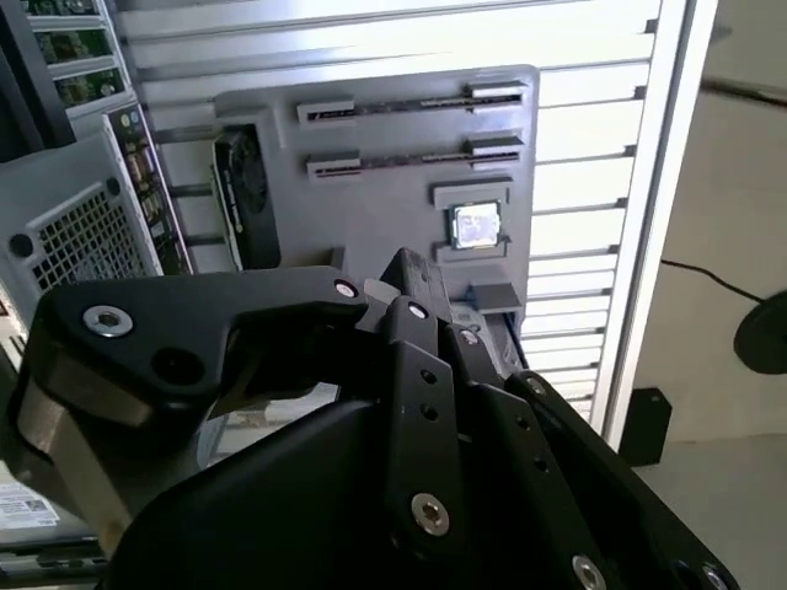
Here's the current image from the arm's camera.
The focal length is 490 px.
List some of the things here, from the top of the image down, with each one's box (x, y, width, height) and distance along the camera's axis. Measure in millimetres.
- green circuit board: [36, 30, 76, 34], 238 mm
- gray plastic tray: [215, 65, 324, 240], 341 mm
- green circuit board: [54, 69, 70, 39], 256 mm
- gray metal computer case: [0, 133, 161, 193], 242 mm
- silver CPU chip: [451, 202, 51, 48], 354 mm
- black round base: [734, 291, 53, 84], 1421 mm

